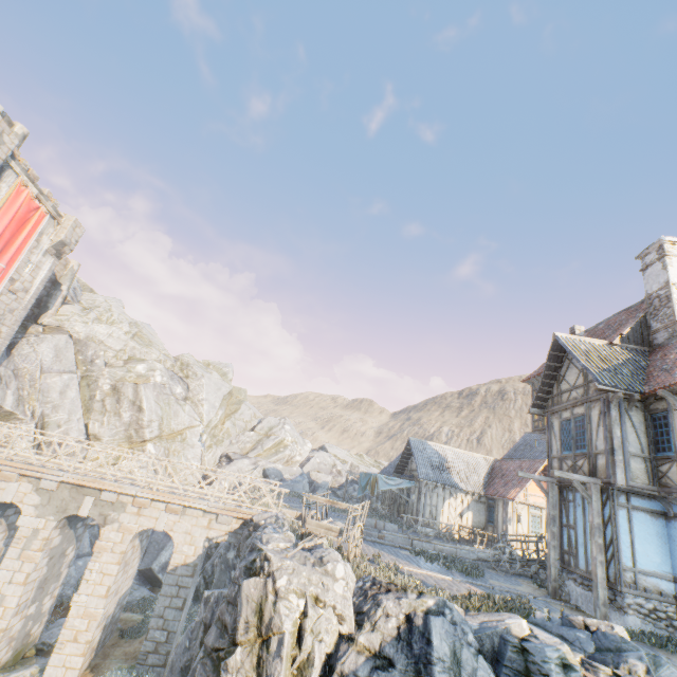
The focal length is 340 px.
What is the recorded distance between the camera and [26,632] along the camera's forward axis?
14164 mm

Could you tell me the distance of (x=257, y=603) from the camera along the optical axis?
7.79 m

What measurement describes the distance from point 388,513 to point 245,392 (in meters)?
26.4

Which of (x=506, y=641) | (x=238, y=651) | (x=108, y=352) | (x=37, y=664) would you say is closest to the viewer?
(x=506, y=641)

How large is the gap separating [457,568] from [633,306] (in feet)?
48.7

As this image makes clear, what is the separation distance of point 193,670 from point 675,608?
13.8 meters

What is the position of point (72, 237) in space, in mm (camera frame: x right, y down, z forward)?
(-18420, -6995, 23438)

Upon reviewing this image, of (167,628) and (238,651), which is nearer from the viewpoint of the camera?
(238,651)

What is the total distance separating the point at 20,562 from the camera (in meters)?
13.2

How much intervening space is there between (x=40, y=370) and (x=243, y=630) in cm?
2684

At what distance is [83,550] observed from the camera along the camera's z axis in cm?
2258

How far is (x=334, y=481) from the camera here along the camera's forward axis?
3700cm

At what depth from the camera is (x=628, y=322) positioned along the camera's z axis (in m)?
15.0

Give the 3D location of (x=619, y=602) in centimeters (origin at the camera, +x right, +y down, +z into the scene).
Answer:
(832, 782, 1002)

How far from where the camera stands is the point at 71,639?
12867mm

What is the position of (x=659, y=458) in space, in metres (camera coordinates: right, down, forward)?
(10.14, 3.79, 10.69)

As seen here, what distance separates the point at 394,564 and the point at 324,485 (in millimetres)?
26211

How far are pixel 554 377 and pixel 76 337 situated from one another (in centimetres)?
3556

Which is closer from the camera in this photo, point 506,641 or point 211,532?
point 506,641

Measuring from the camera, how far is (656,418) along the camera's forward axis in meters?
11.1

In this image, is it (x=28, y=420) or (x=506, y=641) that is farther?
(x=28, y=420)

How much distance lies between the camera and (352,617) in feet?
23.1

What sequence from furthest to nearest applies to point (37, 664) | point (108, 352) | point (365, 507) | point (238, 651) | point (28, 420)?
point (108, 352)
point (28, 420)
point (37, 664)
point (365, 507)
point (238, 651)
